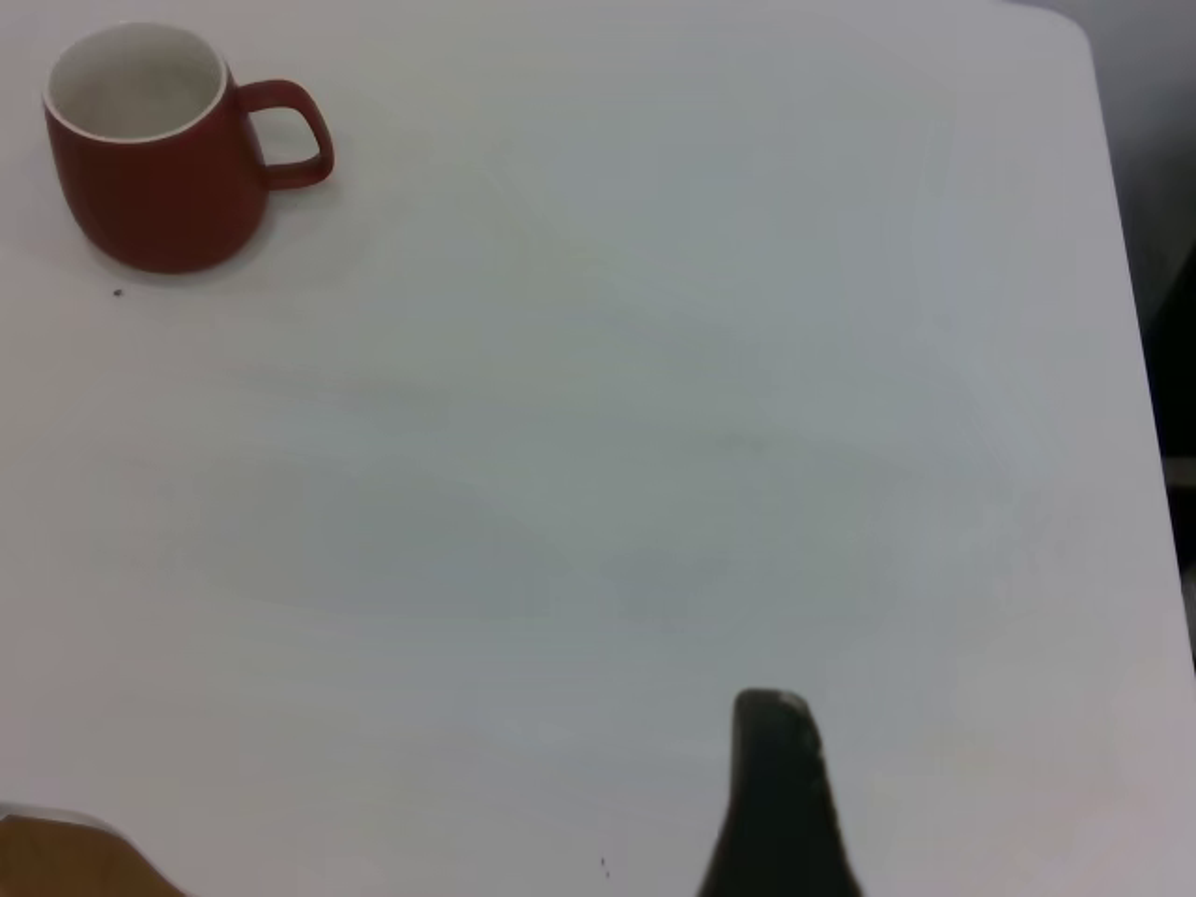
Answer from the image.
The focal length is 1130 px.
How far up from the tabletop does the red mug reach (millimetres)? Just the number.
93

